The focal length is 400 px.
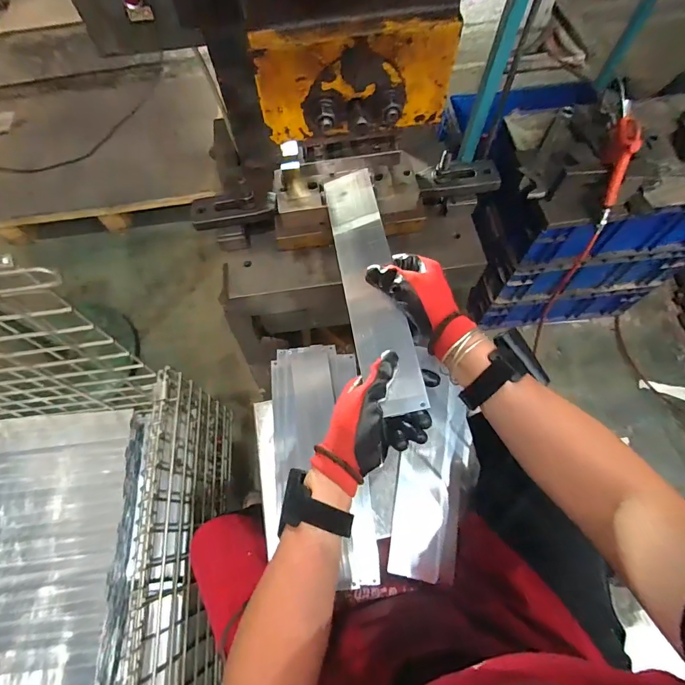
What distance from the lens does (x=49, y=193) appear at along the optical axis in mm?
1311

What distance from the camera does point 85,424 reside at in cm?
98.0

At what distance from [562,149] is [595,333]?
0.592 metres

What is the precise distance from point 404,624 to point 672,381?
125.0cm

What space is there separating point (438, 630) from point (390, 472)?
208 mm

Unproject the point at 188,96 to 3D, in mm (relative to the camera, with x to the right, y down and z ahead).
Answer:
(-535, -853, 1369)

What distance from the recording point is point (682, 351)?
1.262 m

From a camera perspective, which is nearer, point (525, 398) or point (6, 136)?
point (525, 398)

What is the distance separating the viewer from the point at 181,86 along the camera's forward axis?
1.351 meters

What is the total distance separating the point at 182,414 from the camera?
773 mm

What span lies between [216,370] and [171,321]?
223 millimetres

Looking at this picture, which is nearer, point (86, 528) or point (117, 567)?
point (117, 567)

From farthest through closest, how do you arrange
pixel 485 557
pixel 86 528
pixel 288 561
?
1. pixel 86 528
2. pixel 485 557
3. pixel 288 561

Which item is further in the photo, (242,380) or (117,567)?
(242,380)

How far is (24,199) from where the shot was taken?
129.2cm

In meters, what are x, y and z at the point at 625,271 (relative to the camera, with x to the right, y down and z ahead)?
(0.753, -0.189, 1.094)

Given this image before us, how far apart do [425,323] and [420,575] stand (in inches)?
13.84

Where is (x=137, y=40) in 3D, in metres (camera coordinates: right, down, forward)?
(-0.269, -0.395, 0.513)

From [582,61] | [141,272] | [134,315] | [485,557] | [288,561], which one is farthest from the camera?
[582,61]

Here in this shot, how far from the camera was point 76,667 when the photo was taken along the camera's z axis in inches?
37.20

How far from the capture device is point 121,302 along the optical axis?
1357 millimetres

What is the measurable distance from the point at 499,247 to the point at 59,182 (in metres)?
1.402

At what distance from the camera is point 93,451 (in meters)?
1.002
